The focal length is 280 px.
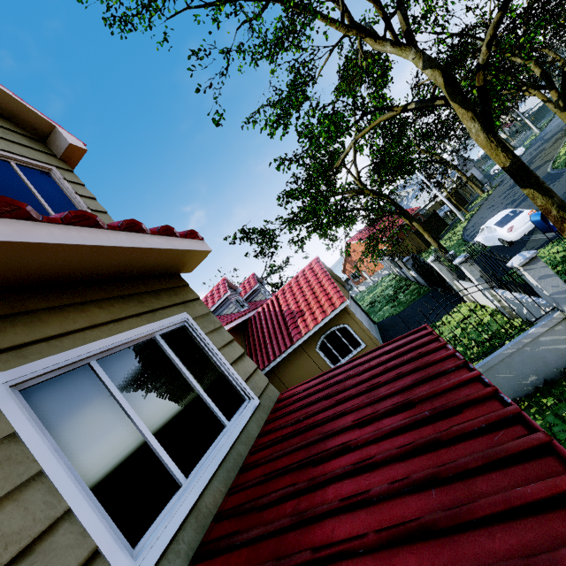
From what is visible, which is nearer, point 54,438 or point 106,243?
point 54,438

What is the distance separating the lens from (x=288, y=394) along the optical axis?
11.8 feet

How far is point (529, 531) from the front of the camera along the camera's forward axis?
98 centimetres

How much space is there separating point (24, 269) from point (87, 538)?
5.60ft

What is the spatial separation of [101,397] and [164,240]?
180 cm

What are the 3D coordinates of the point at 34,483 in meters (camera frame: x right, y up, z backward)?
(-1.28, -1.03, -1.45)

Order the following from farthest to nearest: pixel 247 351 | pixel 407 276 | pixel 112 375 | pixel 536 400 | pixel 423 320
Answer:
pixel 407 276 → pixel 247 351 → pixel 423 320 → pixel 536 400 → pixel 112 375

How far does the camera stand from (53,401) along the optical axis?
1813 millimetres

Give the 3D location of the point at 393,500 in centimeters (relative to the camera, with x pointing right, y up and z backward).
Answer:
(54, -106, -138)

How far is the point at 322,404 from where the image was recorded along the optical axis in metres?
2.82

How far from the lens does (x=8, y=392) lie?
163 centimetres

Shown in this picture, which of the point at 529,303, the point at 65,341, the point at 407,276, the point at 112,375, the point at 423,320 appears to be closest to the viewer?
the point at 65,341

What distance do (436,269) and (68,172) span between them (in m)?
13.0

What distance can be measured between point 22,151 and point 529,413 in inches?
364

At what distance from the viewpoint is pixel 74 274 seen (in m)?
2.41

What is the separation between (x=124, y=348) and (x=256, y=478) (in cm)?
154

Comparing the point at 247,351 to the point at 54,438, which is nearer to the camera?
the point at 54,438

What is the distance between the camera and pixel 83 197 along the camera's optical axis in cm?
354

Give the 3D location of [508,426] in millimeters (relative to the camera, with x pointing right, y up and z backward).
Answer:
(1138, -724, -1426)

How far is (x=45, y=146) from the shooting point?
3.69 m

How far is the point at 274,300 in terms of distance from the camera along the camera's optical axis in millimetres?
16875

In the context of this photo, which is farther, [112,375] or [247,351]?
[247,351]

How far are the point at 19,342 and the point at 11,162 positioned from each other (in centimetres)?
239
